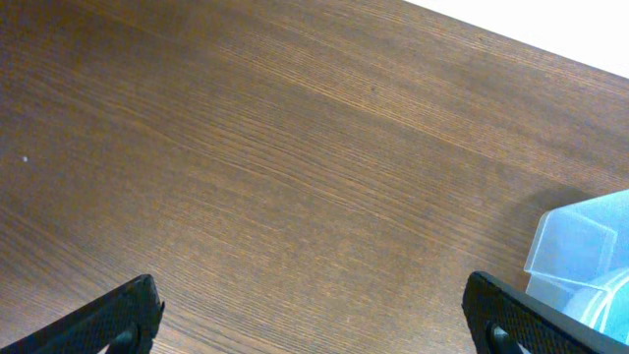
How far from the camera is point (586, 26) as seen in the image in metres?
0.326

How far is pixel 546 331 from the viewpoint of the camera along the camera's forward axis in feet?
0.209

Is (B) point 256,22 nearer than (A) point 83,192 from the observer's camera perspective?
No

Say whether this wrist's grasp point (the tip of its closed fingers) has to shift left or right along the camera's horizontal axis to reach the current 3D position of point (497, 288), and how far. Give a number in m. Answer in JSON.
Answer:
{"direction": "right", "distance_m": 0.047}

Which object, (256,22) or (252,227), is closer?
(252,227)

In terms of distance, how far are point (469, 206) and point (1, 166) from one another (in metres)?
0.472

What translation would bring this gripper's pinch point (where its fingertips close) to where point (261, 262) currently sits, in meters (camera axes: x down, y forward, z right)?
(0.046, 0.209, -0.051)

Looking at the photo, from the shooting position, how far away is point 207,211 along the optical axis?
31.3 centimetres

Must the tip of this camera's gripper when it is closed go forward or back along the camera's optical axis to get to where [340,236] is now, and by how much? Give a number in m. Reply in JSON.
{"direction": "forward", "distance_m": 0.215}

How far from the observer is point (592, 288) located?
28.9 cm

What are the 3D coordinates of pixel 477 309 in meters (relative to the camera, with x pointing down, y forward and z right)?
(0.037, 0.089, 0.045)

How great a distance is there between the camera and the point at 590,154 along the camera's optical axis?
0.332 m

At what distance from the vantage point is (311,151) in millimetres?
327

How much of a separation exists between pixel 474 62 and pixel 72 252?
1.501 feet

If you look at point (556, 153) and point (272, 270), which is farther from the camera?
point (556, 153)

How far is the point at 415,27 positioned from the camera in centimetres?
35.9

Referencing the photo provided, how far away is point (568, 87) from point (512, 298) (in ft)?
1.247

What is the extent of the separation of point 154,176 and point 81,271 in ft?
0.363

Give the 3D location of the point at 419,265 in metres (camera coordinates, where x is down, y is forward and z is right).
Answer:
(0.084, 0.306, 0.099)

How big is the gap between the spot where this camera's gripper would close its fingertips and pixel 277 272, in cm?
21.7

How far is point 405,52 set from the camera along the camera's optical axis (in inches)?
13.88

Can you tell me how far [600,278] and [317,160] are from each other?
0.290m

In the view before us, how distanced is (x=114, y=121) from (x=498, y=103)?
40.8 centimetres

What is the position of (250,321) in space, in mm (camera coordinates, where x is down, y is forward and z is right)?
(132, 293, -61)

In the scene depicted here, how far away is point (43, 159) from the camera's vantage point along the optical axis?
32.0 centimetres
